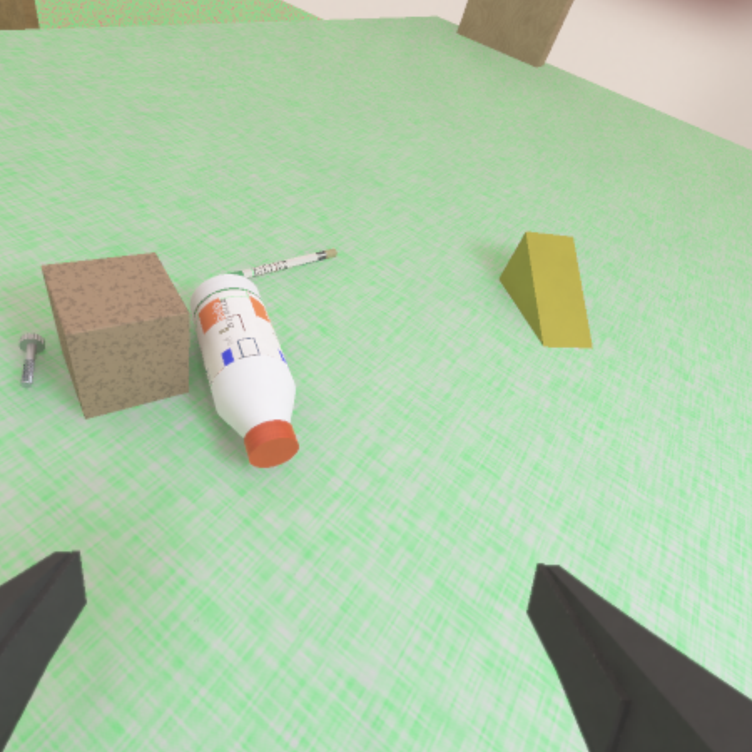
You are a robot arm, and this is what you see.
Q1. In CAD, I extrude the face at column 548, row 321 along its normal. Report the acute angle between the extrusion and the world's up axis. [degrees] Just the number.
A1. 30

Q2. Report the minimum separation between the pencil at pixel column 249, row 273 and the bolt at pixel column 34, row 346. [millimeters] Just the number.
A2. 133

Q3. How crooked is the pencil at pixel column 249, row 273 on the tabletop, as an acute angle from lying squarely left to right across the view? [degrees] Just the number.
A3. 42

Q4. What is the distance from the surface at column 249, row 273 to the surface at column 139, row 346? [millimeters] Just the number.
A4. 167

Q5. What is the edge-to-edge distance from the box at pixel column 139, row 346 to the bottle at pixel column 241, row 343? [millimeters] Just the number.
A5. 10

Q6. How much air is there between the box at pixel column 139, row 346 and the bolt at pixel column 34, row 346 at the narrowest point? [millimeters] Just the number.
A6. 9

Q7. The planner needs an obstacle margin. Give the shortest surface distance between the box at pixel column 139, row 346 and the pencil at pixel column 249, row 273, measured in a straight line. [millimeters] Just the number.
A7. 71

